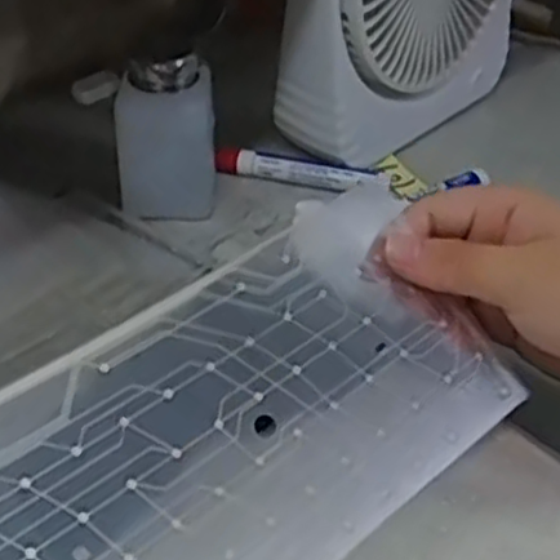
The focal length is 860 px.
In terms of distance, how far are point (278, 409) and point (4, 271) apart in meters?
0.191

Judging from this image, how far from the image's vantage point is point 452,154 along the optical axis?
601mm

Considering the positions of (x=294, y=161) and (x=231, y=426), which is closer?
(x=231, y=426)

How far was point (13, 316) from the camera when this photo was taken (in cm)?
41.3

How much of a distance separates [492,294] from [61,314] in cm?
20.5

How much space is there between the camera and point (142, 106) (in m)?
0.476

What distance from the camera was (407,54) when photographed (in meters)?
0.544

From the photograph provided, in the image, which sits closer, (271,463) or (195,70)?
(271,463)

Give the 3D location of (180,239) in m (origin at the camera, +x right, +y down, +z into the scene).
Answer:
(-0.058, -0.024, 0.498)

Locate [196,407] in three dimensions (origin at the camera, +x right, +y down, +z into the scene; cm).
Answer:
(-2.9, 4.5, 30.9)

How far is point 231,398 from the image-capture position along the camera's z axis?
31.4 cm

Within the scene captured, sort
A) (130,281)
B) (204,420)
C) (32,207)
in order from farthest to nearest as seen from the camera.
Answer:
1. (32,207)
2. (130,281)
3. (204,420)

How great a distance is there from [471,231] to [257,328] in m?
0.104

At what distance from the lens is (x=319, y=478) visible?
314 mm

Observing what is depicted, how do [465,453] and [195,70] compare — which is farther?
[195,70]

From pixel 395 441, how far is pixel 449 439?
0.023 metres

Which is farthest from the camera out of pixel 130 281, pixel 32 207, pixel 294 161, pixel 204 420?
pixel 294 161

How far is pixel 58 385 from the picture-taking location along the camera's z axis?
0.961ft

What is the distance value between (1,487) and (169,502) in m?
0.053

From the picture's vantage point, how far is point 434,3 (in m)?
0.543

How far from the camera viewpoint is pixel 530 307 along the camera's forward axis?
0.335 meters

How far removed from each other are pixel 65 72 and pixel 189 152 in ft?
0.800

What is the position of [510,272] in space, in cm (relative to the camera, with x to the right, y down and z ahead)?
(9.0, -0.3, 33.3)
